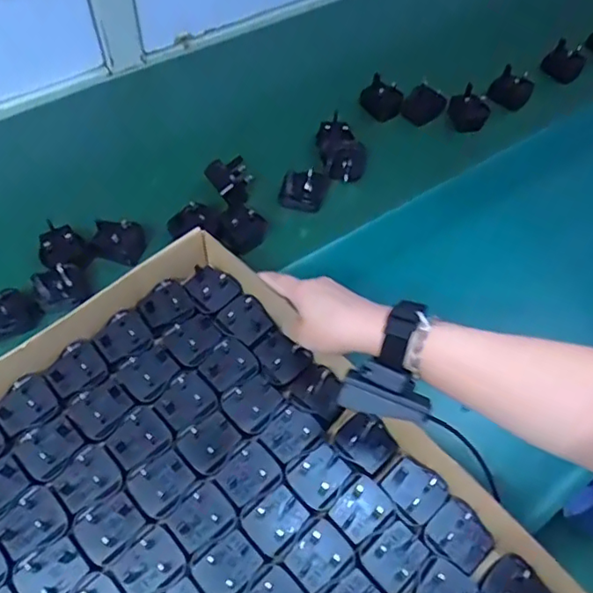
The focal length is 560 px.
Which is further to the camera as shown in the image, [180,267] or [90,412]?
[180,267]

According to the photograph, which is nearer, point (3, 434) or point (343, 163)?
point (3, 434)

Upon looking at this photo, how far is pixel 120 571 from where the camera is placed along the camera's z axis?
0.430 metres

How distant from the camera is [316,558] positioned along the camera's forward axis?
0.442m

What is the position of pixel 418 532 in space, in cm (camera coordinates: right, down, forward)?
(9.9, 19.2, 45.7)

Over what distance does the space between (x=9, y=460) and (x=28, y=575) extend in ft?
0.305

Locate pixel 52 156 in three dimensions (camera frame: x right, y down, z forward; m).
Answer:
(-0.315, -0.181, 0.728)

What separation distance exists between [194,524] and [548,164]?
74.9cm

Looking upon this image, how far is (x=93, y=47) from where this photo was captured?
2.460 ft

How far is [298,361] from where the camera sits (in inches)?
20.51

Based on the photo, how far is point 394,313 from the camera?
0.435 m

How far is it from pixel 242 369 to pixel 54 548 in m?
0.205

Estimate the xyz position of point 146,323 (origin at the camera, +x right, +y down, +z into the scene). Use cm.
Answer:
(-14.4, 2.6, 53.9)

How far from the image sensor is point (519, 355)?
0.402 meters

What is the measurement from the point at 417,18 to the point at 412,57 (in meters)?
0.138

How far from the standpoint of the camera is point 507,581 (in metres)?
0.438

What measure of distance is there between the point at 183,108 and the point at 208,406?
0.585 m

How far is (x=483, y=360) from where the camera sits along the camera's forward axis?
407 millimetres

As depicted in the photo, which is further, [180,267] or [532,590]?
[180,267]

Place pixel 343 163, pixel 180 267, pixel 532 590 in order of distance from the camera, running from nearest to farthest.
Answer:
pixel 532 590 < pixel 180 267 < pixel 343 163

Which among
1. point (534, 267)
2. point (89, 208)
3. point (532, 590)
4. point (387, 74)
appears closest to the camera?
point (532, 590)

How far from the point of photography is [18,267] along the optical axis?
0.763m

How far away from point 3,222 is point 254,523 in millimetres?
553
